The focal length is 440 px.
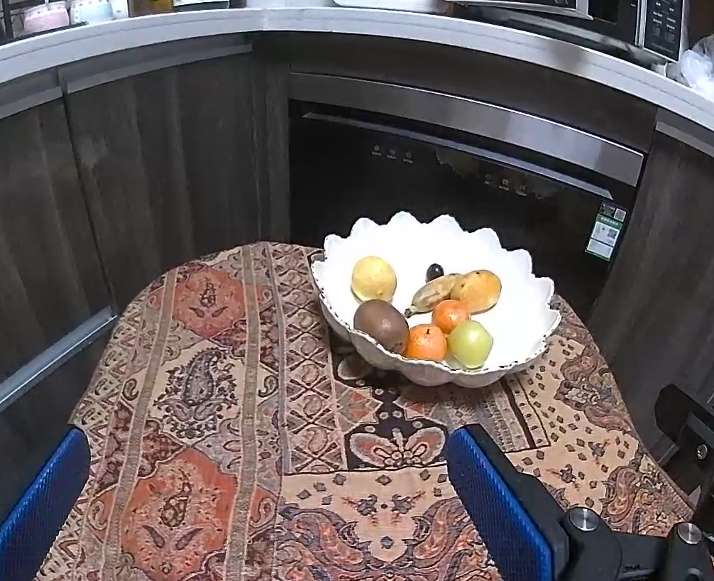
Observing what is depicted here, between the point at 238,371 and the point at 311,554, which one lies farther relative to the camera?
the point at 238,371

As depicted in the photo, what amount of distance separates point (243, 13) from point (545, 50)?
0.449 m

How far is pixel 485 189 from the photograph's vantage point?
2.155 ft

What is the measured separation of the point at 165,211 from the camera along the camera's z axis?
606 mm

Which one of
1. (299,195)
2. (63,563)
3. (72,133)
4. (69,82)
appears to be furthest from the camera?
(299,195)

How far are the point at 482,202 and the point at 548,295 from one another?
9.19 inches

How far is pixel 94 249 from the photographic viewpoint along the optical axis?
0.502 m

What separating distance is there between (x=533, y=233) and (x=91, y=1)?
0.870 m

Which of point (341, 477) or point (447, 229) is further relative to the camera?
point (447, 229)

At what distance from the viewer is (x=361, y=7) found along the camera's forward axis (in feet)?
2.637

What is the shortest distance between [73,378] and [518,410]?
583 mm

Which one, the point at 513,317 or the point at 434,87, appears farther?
the point at 434,87

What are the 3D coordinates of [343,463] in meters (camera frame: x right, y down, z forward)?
(-0.007, 0.149, 0.358)

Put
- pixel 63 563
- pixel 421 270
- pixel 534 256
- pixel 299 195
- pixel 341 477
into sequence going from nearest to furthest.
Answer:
pixel 63 563 < pixel 341 477 < pixel 421 270 < pixel 534 256 < pixel 299 195

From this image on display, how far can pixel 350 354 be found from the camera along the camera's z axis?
47.4cm

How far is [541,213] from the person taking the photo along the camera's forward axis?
631 mm

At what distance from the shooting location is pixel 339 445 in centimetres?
37.4

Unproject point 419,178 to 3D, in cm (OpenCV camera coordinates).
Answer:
(10.7, -18.1, 69.6)

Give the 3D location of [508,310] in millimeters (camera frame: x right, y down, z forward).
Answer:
(193, 24, 530)

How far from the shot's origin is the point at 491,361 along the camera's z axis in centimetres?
46.7

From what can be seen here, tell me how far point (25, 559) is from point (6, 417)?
548mm

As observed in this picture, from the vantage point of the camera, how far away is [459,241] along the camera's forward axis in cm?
59.2

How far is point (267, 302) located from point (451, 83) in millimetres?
416
